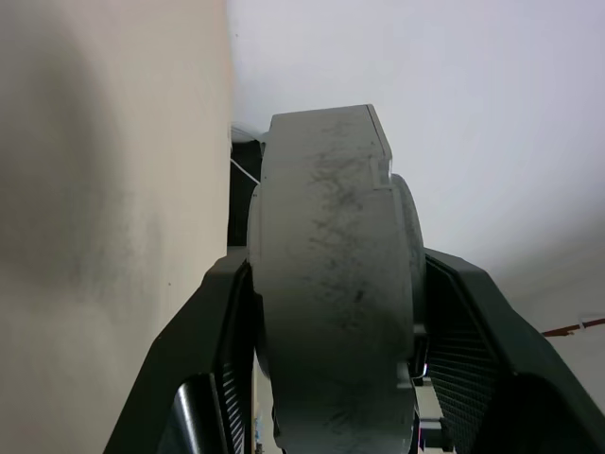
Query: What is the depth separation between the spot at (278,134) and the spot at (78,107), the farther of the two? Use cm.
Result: Close to 6.3 cm.
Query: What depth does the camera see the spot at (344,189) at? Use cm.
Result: Estimated at 8.1 cm.
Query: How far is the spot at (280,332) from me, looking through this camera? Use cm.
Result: It's roughly 7.3 cm from the lens.
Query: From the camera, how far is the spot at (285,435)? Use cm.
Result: Estimated at 7.8 cm.
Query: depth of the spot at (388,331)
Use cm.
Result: Roughly 7.1 cm from the viewpoint.
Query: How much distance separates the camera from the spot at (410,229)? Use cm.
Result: Depth: 7.8 cm.
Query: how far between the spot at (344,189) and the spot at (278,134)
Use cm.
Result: Straight line: 3.0 cm.
